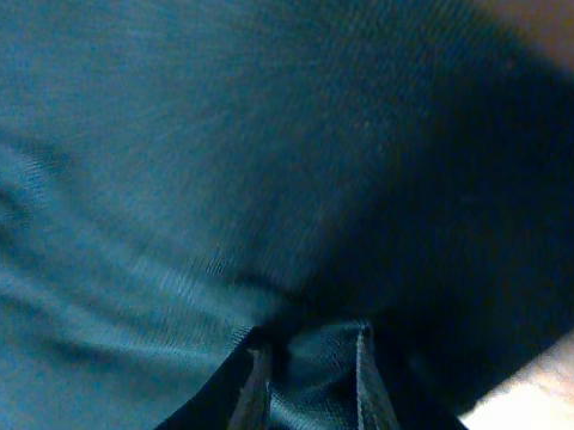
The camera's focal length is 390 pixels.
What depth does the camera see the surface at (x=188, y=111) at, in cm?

Somewhere near 9.3 cm.

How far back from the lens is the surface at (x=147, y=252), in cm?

Estimated at 10.9 cm.

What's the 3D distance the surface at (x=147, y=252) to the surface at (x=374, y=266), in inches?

They're about 2.4 in apart.

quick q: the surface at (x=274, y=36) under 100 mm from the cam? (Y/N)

Y

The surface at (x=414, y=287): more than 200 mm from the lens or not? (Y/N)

N

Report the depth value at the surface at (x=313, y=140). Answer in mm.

The surface at (x=313, y=140) sits about 85 mm away.

